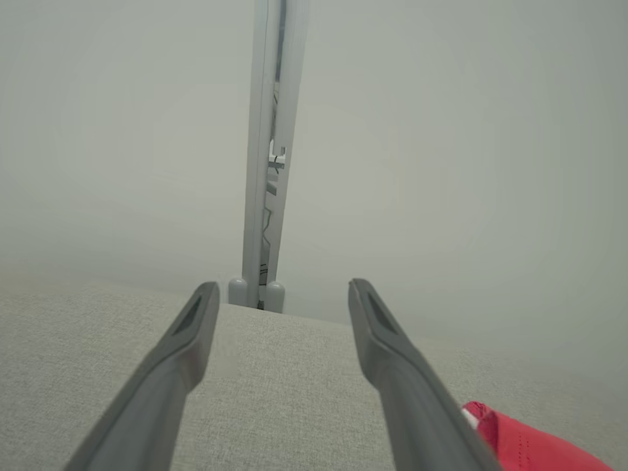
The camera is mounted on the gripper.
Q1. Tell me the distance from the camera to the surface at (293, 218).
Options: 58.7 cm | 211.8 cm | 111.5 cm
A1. 58.7 cm

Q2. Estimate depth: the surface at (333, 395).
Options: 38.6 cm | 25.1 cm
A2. 25.1 cm

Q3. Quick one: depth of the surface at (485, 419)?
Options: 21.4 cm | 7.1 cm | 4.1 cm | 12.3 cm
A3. 21.4 cm

